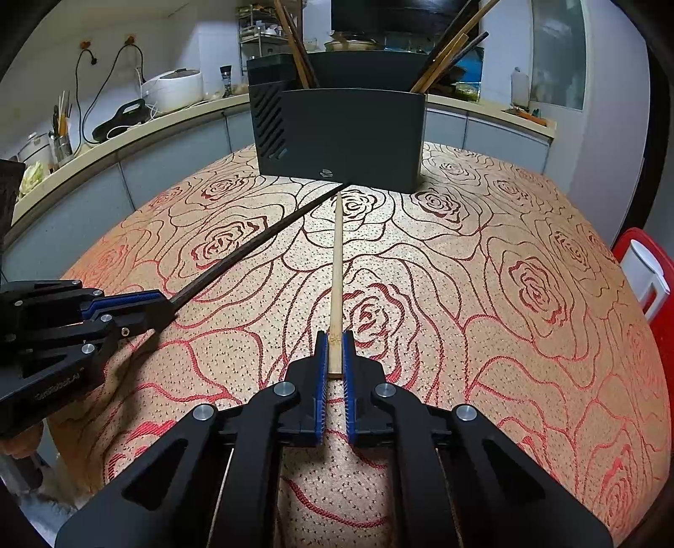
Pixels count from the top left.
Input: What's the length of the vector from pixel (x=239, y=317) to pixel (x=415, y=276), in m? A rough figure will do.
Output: 0.12m
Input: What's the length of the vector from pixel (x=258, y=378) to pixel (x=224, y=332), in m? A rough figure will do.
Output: 0.04m
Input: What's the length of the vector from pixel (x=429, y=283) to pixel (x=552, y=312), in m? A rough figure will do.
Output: 0.10m
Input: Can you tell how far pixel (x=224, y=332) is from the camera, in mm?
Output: 140mm
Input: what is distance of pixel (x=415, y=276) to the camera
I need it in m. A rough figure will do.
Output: 0.17m
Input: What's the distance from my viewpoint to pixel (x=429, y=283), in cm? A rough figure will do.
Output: 17cm
